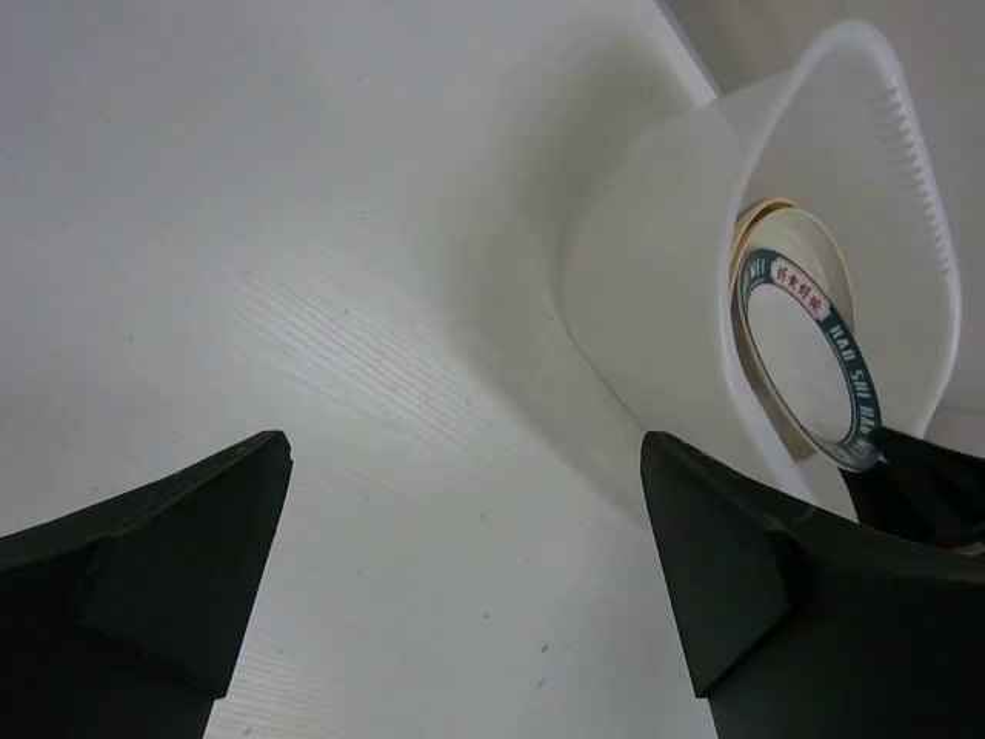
For alignment with the plastic bin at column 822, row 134, what lateral step should the arm take? No need to be exact.
Answer: 253 millimeters to the right
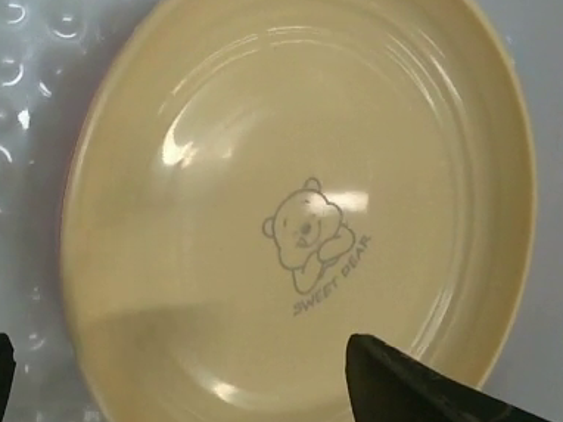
For alignment with the yellow plate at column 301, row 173, what lateral step should the arm take? No need to be exact.
Answer: 41 millimeters to the right
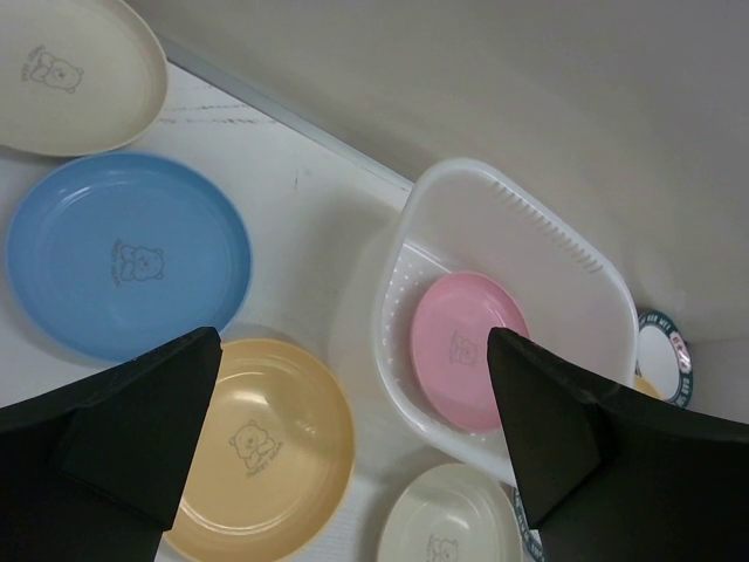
For alignment with the cream plate at column 84, row 81, what lateral step should the arm take? No need to be exact.
Answer: 273 millimeters to the left
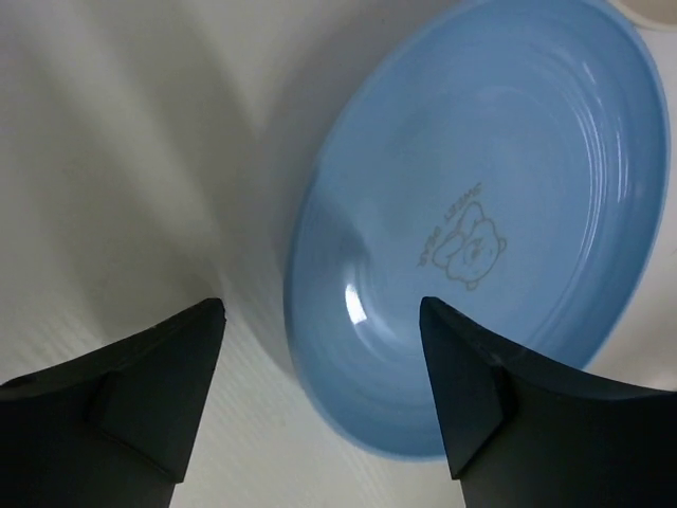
For alignment with the blue plate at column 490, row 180, what lateral step should the arm take? No need to be exact.
Answer: 72 millimeters to the right
